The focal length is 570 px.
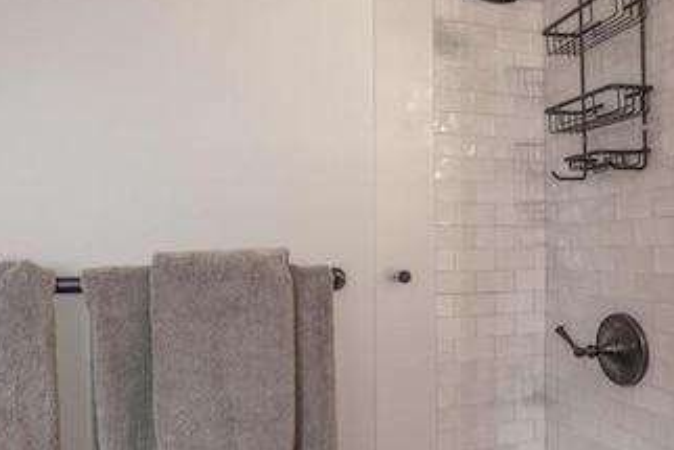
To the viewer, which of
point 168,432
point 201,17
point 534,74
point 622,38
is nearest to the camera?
point 168,432

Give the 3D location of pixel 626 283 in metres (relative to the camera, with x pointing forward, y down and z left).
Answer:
(1.47, 0.16, -0.81)

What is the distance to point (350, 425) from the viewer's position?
2.87ft

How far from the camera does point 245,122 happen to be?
2.89 ft

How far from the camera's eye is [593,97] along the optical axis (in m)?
1.62

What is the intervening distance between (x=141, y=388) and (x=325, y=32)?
1.88ft

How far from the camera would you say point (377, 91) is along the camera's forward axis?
90cm

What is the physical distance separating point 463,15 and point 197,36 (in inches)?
46.0

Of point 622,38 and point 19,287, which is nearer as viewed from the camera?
point 19,287

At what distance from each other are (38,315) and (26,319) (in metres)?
0.01

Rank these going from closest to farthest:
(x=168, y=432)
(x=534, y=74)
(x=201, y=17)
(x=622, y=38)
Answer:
(x=168, y=432)
(x=201, y=17)
(x=622, y=38)
(x=534, y=74)

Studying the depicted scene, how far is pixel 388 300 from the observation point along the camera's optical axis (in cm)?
89

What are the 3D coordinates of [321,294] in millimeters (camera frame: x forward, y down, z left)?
(800, 99, 18)

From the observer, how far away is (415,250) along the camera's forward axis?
902mm

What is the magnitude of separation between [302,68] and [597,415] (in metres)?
1.35

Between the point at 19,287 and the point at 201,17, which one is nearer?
the point at 19,287

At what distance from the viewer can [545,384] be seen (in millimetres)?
1812

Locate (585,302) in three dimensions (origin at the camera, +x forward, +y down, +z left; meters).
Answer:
(1.64, 0.24, -0.76)

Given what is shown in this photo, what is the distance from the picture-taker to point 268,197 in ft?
2.87

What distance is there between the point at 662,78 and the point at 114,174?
1.29 metres

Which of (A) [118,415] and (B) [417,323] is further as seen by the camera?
(B) [417,323]

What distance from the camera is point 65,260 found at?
834 millimetres

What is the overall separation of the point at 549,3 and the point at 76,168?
154 centimetres
